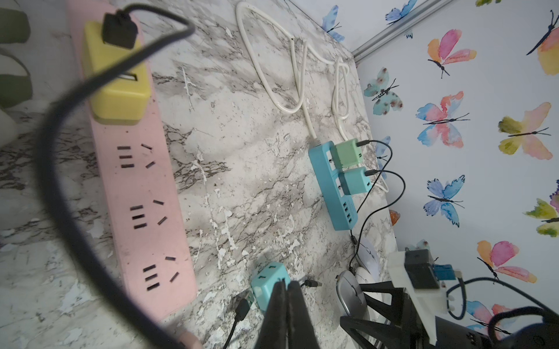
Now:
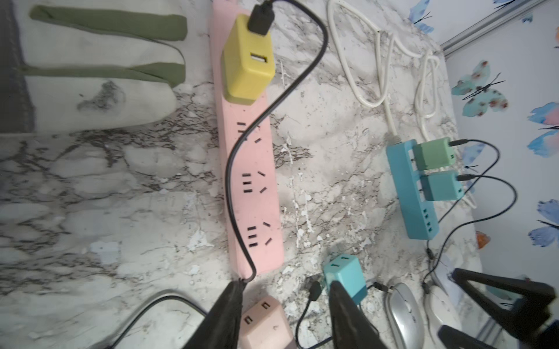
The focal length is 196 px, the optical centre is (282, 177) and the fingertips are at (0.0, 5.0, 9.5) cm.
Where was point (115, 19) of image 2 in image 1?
out of view
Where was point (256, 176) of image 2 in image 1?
[151, 207]
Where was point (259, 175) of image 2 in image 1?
[155, 204]
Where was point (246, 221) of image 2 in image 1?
[141, 261]
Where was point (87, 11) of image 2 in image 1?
out of view
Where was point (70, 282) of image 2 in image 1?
out of view
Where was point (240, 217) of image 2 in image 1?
[131, 259]
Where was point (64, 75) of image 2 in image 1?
out of view
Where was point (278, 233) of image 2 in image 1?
[187, 265]
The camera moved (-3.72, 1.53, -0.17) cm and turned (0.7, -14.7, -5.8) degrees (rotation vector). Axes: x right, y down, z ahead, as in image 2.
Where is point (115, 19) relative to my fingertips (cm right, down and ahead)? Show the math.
Same point in image 1: out of view, so can't triangulate
Depth ≈ 14.5 cm
Right of the camera ≈ -12.3 cm
Down from the camera ≈ -11.0 cm
From the fingertips = (right, down, depth) − fingertips = (-12.3, -11.0, 14.5) − (0.0, 5.0, 9.5) = (-12.3, -16.0, 5.0) cm
Is that point where the fingertips would close? no
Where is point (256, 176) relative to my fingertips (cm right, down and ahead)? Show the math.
Same point in image 1: (151, 207)
Lens distortion: small
Corrected for the turn = (151, 207) rotated by (-0.7, 14.7, 5.8) degrees = (212, 196)
Parallax in x = 212 − 256 = -44 px
Pixels from centre = 212 − 282 = -70 px
Depth = (focal length × move right − pixels from centre × move ahead) / parallax = (196 × (-3.72) − (-70) × (-0.17)) / (-44) = (-729.12 − 11.9) / (-44) = -741.02 / (-44) = 16.8 cm
Right of the camera = (x − centre x) × depth / focal length = (256 − 282) × 16.8 / 196 = -2.2 cm
Down from the camera = (y − centre y) × depth / focal length = (176 − 177) × 16.8 / 196 = -0.1 cm
From the fingertips = (right, down, depth) − fingertips = (-2.2, -0.1, 16.8) − (0.0, 5.0, 9.5) = (-2.2, -5.1, 7.3) cm
Is that point where the fingertips would close? no
